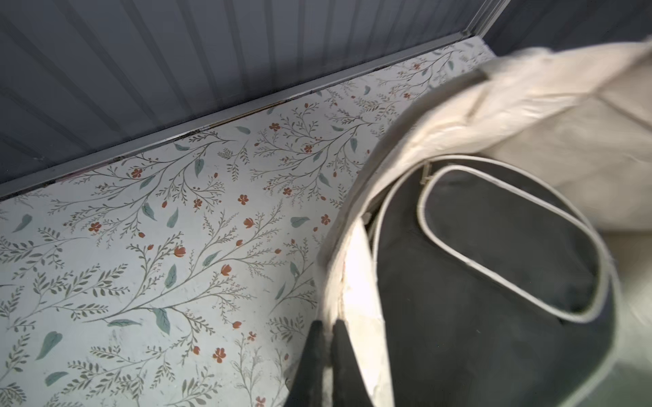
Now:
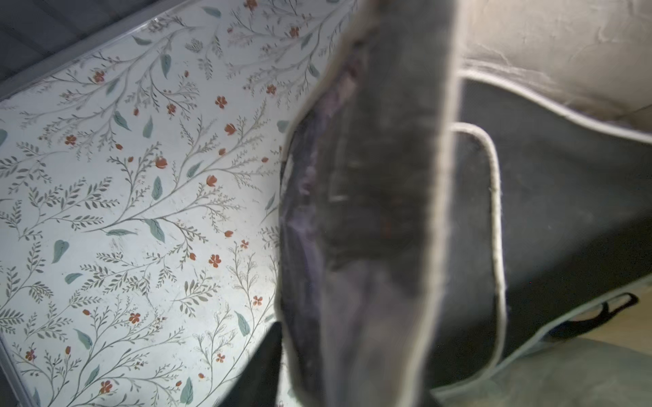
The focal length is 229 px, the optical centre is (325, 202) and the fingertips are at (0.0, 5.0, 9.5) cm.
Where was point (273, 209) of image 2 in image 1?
[283, 299]
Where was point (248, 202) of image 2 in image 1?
[258, 292]
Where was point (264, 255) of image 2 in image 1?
[270, 348]
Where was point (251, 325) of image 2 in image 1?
out of view
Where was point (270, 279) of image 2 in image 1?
[275, 376]
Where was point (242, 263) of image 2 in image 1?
[247, 357]
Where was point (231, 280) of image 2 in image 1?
[234, 378]
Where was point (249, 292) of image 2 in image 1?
[252, 392]
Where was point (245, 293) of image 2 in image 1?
[247, 393]
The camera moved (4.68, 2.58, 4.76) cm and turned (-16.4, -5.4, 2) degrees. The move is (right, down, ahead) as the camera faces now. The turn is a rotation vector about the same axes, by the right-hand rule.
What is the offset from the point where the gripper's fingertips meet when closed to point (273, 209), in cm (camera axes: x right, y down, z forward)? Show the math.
Match in image 1: (283, 299)
Lens distortion: small
Corrected for the turn = (283, 299) rotated by (16.4, 5.4, -2) degrees = (309, 229)
Shift in x = 309 − 273 = 36 px
Pixels from centre = 309 − 325 = -16 px
Depth = (focal length × move right − pixels from centre × move ahead) ÷ shift = (229 × 4.68 − (-16) × 4.76) ÷ 36 = (1071.72 − (-76.16)) ÷ 36 = 1147.88 ÷ 36 = 31.9 cm
Right of the camera = (x − centre x) × depth ÷ focal length = (273 − 325) × 31.9 ÷ 229 = -7.2 cm
Down from the camera = (y − centre y) × depth ÷ focal length = (209 − 202) × 31.9 ÷ 229 = 1.0 cm
From the fingertips = (right, down, depth) − fingertips = (-7.2, 1.0, 31.9) − (0.0, 5.0, 9.5) = (-7.2, -4.0, 22.4) cm
Would closing now pinch that exact spot? no
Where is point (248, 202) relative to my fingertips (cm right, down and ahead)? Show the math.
Match in image 1: (258, 292)
Lens distortion: small
Corrected for the turn = (258, 292) rotated by (16.4, 5.4, -2) degrees = (286, 223)
Shift in x = 286 − 248 = 38 px
Pixels from centre = 286 − 325 = -39 px
Depth = (focal length × move right − pixels from centre × move ahead) ÷ shift = (229 × 4.68 − (-39) × 4.76) ÷ 38 = (1071.72 − (-185.64)) ÷ 38 = 1257.36 ÷ 38 = 33.1 cm
Right of the camera = (x − centre x) × depth ÷ focal length = (248 − 325) × 33.1 ÷ 229 = -11.1 cm
Down from the camera = (y − centre y) × depth ÷ focal length = (202 − 202) × 33.1 ÷ 229 = 0.0 cm
From the fingertips = (right, down, depth) − fingertips = (-11.1, 0.0, 33.1) − (0.0, 5.0, 9.5) = (-11.1, -5.0, 23.6) cm
Would closing now pinch that exact spot? no
